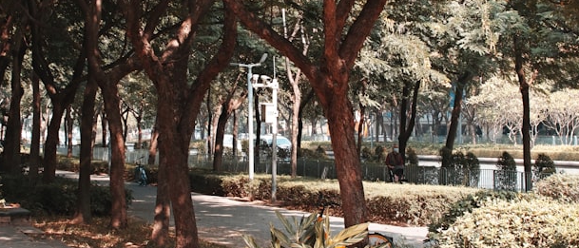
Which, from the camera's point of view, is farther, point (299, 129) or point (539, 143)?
point (539, 143)

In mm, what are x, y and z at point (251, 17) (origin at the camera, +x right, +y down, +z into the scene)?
(-469, -1312, 11028)

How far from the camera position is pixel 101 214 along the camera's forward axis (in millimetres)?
20455

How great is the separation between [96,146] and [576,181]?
47185 millimetres

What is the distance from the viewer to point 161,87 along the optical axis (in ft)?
42.6

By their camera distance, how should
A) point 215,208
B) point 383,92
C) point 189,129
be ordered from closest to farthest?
point 189,129 < point 215,208 < point 383,92

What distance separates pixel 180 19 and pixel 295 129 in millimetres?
10340

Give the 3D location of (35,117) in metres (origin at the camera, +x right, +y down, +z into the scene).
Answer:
(-6.74, -0.18, 23.70)

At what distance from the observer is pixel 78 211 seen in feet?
60.1

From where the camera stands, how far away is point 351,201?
1078 centimetres

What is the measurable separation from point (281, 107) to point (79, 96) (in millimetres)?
34205

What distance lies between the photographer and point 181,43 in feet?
44.6

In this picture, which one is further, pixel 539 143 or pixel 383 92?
pixel 539 143

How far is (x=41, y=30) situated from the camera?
21506 millimetres

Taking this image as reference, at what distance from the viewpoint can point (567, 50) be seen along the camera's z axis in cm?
2473

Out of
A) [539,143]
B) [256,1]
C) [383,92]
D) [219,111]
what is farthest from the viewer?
[539,143]

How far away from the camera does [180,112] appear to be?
48.5ft

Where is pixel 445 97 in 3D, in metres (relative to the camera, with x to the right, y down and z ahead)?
(9.01, -1.54, 51.78)

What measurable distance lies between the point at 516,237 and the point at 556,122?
215 feet

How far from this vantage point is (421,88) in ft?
120

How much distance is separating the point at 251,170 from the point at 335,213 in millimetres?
6038

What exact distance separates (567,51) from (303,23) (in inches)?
287

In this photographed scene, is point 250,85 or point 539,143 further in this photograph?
point 539,143
